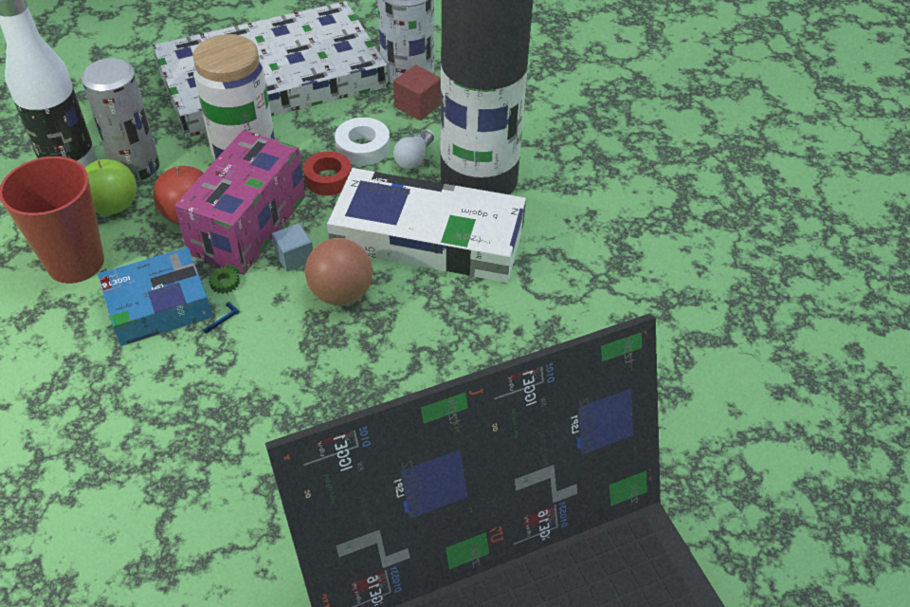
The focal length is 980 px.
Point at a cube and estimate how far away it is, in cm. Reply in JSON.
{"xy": [417, 92], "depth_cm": 114.7}
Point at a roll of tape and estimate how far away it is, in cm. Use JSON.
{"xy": [324, 164], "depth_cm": 111.2}
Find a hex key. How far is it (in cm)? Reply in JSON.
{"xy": [224, 318], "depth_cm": 97.0}
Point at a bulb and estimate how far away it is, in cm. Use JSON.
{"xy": [412, 149], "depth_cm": 109.6}
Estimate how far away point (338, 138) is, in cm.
112.5
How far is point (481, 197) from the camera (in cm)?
103.5
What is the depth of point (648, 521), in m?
0.826
